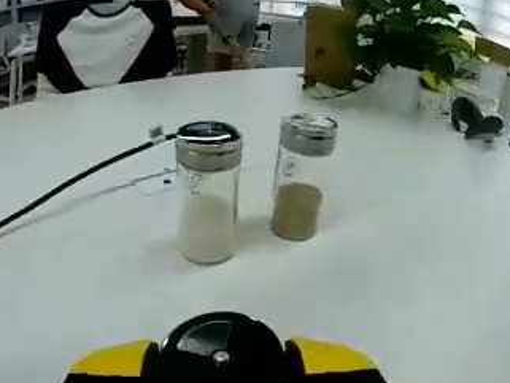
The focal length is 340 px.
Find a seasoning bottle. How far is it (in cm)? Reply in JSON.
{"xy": [304, 143], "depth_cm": 28.9}
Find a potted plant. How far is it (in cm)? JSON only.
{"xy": [410, 32], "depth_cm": 65.0}
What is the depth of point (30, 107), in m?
0.749
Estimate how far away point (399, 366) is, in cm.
21.1
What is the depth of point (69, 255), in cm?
30.7
